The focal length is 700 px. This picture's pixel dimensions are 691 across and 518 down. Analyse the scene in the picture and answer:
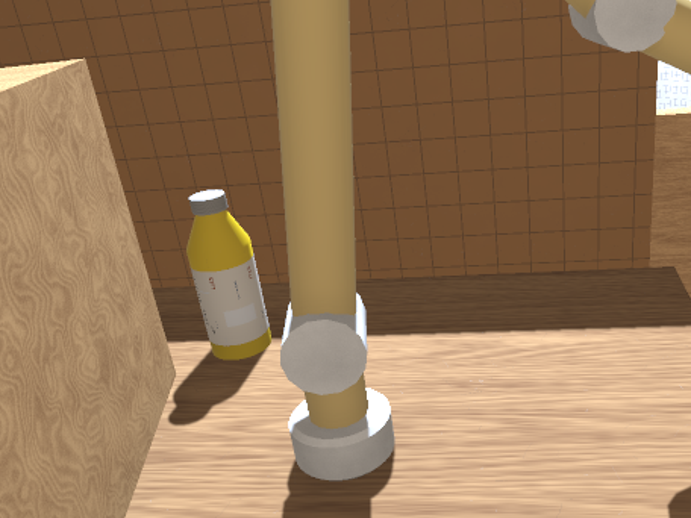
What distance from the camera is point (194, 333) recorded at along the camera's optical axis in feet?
2.342

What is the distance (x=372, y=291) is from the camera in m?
0.745

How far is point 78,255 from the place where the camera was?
0.473 metres

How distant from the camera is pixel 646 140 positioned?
2.735ft

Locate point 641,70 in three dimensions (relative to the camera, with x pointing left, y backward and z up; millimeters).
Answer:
(-350, -804, 223)

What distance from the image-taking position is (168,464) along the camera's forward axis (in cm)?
52.4

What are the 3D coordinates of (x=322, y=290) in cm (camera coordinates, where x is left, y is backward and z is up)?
(1.3, -43.3, -1.9)

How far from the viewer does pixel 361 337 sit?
437 mm

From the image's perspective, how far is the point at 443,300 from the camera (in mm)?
700

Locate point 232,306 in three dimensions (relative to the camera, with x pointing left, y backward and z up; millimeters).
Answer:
(97, -633, -43)

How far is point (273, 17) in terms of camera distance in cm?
38.7

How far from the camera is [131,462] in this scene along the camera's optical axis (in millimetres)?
505
